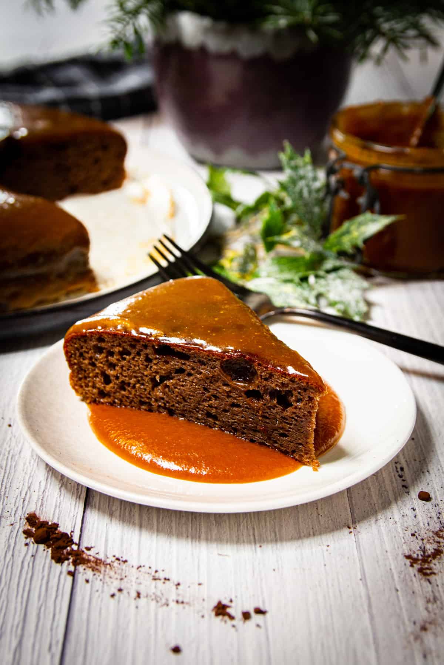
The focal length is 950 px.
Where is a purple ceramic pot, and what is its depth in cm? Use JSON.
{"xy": [245, 89], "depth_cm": 63.9}
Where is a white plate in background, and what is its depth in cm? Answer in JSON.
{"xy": [138, 220], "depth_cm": 60.3}
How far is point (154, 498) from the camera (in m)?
0.363
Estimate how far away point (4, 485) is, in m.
0.401
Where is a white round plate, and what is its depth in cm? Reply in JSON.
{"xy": [337, 466], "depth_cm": 38.5}
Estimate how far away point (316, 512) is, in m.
0.384
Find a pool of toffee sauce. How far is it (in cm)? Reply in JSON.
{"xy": [203, 443], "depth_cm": 40.4}
